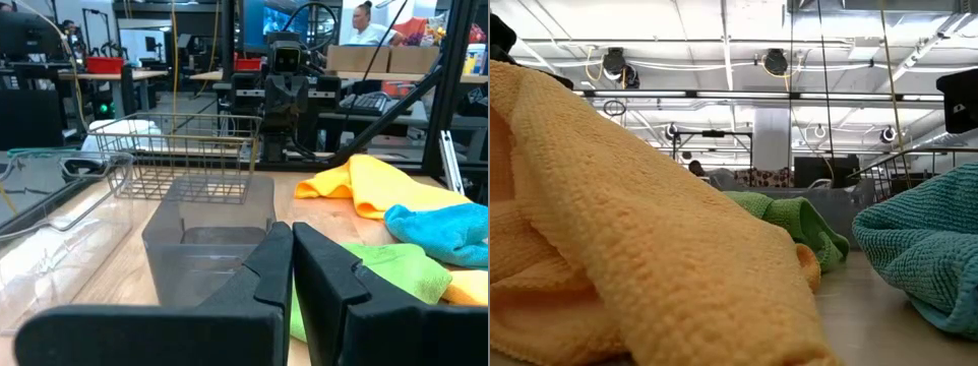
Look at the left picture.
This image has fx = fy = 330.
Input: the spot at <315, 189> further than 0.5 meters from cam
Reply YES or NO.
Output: YES
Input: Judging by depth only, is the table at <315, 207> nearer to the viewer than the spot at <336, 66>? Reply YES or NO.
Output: YES
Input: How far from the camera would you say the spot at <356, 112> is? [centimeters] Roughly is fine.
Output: The camera is 111 centimeters from the spot at <356, 112>.
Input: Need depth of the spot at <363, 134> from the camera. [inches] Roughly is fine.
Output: 29 inches.
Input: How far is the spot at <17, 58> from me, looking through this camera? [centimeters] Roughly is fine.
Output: Somewhere near 377 centimeters.
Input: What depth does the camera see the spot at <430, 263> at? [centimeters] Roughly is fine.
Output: Close to 33 centimeters.
